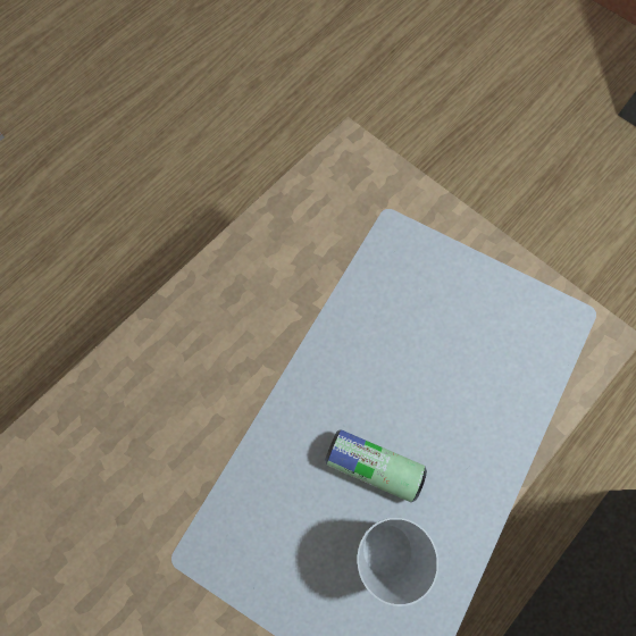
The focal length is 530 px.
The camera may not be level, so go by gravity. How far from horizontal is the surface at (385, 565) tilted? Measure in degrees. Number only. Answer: 0
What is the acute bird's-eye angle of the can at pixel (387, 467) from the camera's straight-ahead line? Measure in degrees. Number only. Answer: 63
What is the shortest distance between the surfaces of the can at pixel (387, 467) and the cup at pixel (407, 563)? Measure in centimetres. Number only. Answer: 3
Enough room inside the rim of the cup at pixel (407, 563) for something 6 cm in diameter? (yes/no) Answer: Yes.
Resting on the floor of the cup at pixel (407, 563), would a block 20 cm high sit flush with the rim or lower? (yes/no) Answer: No.
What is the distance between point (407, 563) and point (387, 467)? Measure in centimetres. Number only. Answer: 14
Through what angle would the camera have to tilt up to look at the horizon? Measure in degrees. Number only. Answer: 71
